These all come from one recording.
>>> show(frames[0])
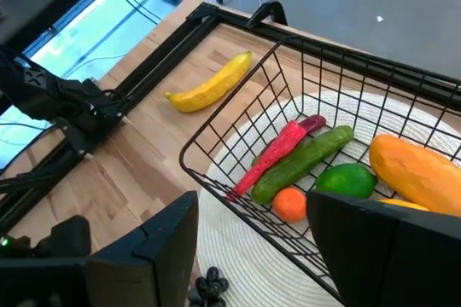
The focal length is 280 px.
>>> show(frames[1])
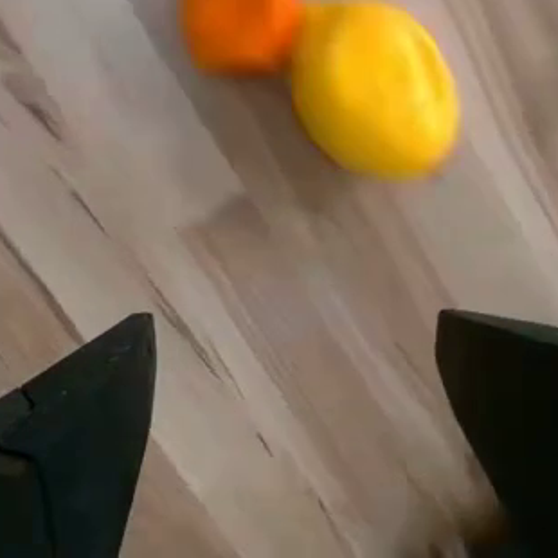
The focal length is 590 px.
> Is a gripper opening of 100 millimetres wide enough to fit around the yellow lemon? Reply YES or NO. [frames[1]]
YES
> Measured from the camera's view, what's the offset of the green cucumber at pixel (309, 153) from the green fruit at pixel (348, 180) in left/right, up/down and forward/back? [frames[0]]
left by 35 millimetres; up by 31 millimetres; forward by 39 millimetres
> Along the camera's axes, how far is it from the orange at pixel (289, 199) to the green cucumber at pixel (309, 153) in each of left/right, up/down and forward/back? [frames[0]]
right by 29 millimetres; up by 57 millimetres; forward by 16 millimetres
